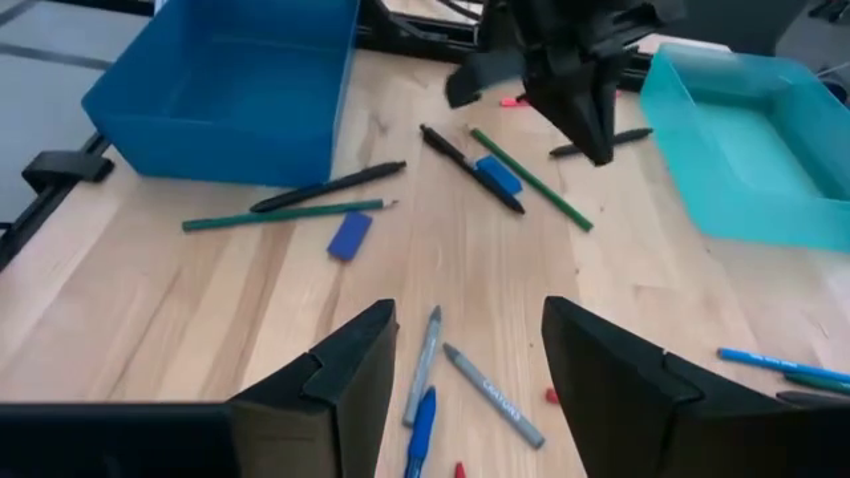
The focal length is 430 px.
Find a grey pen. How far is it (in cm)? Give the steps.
Position in the image: (492, 393)
Edge pixels: (444, 347), (541, 444)
Span in pixels = sqrt((541 - 444)^2 + (444 - 347)^2) = 137 px
Real span ≈ 8.6 cm
Depth = focal length * real span / span in pixels = 430 * 8.6 / 137 = 27.0 cm
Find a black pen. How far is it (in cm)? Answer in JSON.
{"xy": [334, 187], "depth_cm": 37.6}
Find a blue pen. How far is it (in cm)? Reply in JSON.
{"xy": [421, 424], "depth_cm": 26.1}
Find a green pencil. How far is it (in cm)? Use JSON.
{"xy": [286, 215], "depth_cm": 35.4}
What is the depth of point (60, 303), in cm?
28.7
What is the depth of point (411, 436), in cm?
26.2
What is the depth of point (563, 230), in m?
0.386
